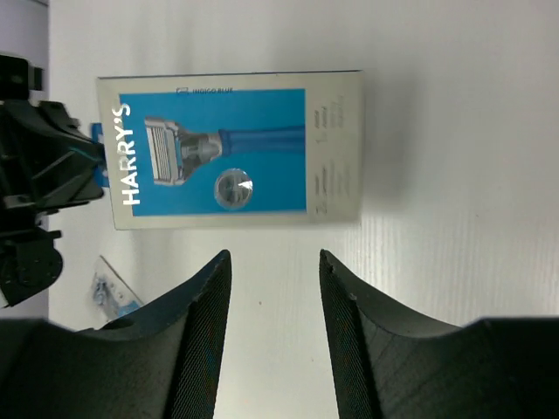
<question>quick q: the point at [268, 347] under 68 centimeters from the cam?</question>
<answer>Yes</answer>
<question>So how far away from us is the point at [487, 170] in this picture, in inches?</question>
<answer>10.3</answer>
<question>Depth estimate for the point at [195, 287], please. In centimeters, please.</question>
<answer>10.2</answer>
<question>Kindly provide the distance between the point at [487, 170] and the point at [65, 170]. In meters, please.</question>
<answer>0.342</answer>
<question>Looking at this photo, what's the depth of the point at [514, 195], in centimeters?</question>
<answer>25.1</answer>
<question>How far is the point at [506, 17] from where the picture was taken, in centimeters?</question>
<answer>25.2</answer>
